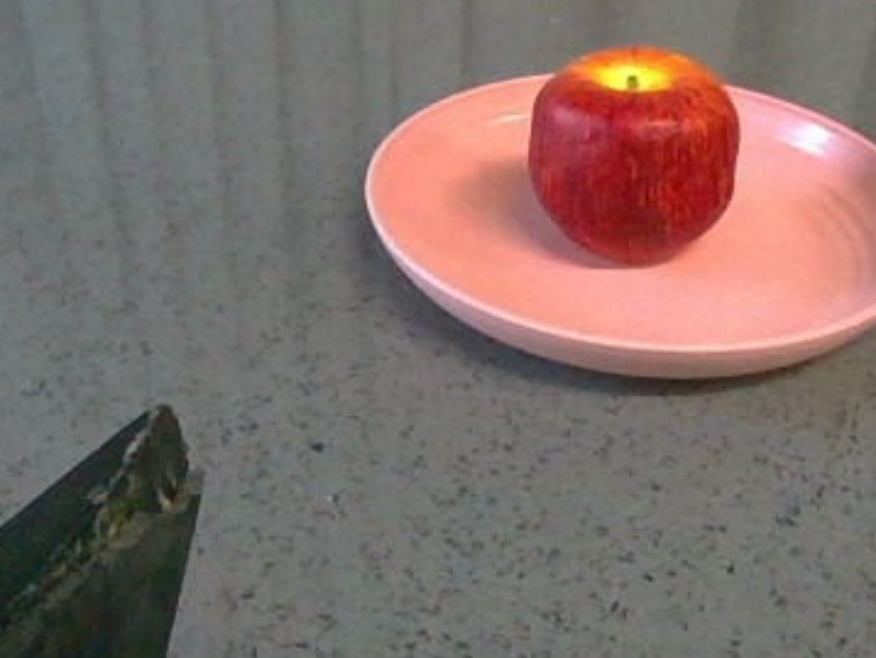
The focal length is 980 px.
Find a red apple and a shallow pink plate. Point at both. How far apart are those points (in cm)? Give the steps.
Red apple: pixel (632, 155), depth ≈ 30.3 cm
Shallow pink plate: pixel (823, 255), depth ≈ 34.5 cm
Difference across the image ≈ 8.1 cm
Depth difference = 34.5 - 30.3 = 4.2 cm
Total distance = √(difference across the image² + depth difference²) = √(8.1² + 4.2²) = 9.1 cm
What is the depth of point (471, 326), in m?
0.32
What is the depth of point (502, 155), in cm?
40.5
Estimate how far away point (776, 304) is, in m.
0.32
